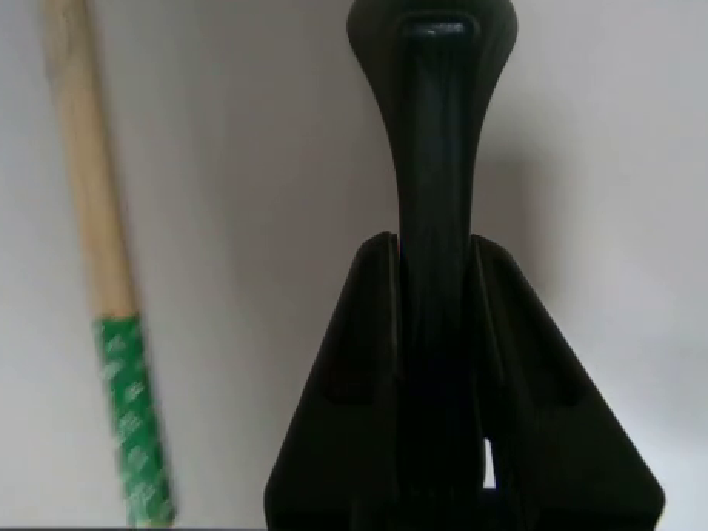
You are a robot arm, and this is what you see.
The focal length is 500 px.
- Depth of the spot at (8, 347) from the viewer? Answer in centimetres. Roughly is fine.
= 18
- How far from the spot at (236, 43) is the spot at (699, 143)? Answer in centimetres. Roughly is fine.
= 15
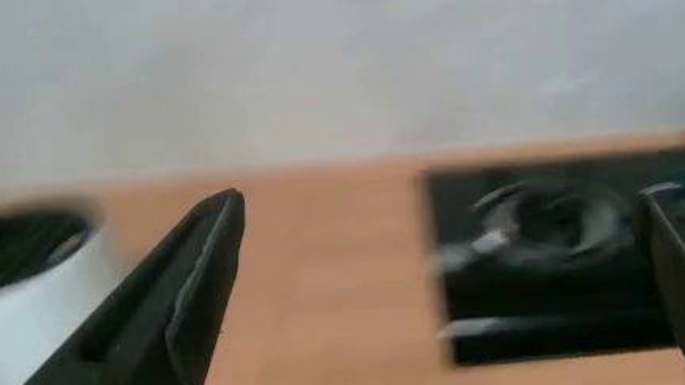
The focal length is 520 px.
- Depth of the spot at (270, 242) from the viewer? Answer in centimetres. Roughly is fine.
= 71
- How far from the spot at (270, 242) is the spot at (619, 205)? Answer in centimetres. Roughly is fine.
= 47
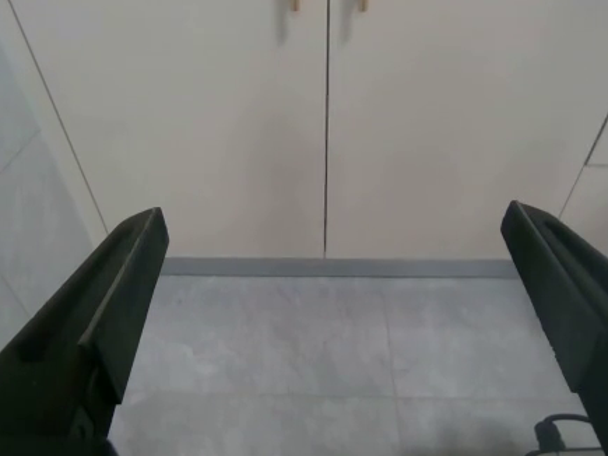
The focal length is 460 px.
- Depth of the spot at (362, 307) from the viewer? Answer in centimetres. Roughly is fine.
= 97
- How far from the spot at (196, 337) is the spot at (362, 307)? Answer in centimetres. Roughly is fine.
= 36
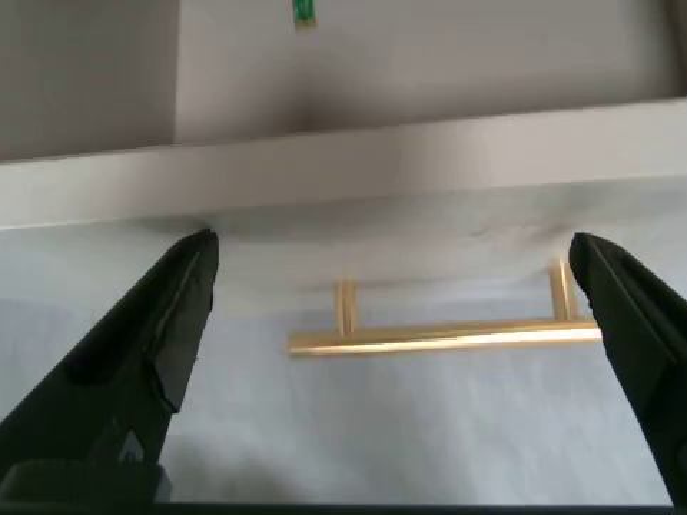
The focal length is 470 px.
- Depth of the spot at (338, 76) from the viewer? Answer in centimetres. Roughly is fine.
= 30
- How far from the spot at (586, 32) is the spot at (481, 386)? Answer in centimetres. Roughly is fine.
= 22
